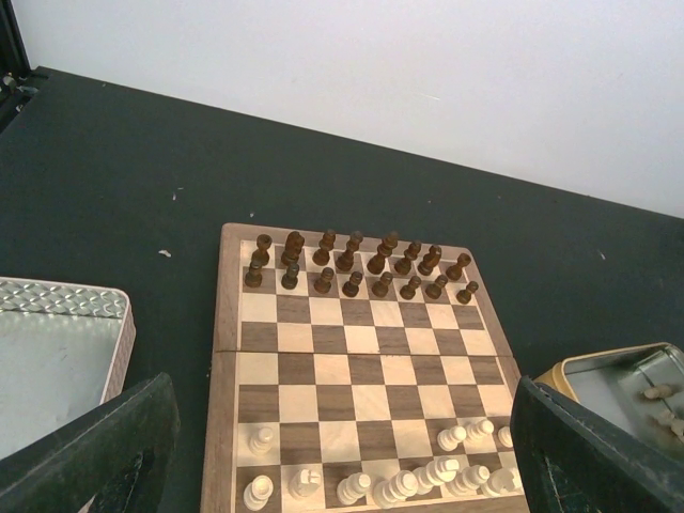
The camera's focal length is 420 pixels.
Pixel x=14, y=103 from pixel x=593, y=348, distance? (in meters) Tell me briefly.

Best guess: 0.764 m.

Pixel x=413, y=459 from pixel x=199, y=72, distance? (in meters) Tell me briefly.

Best guess: 0.545 m.

Pixel x=417, y=348 from pixel x=517, y=229, distance? (in meters) Tell me briefly.

Best guess: 0.305 m.

Which of these two is further from the camera: pixel x=14, y=103, pixel x=413, y=459? Tell me briefly.

Pixel x=14, y=103, I'd say.

From the camera, how far is pixel x=199, y=72? (in meters) Tell me briefly.

Looks like 0.573 m.

Which is at a greater distance from the camera, pixel x=387, y=414 or pixel x=593, y=348? Answer in a sentence.

That's pixel x=593, y=348.

Which object, pixel x=517, y=229 or pixel x=417, y=348, has more distance to the camera? Answer in a sentence.

It's pixel x=517, y=229.

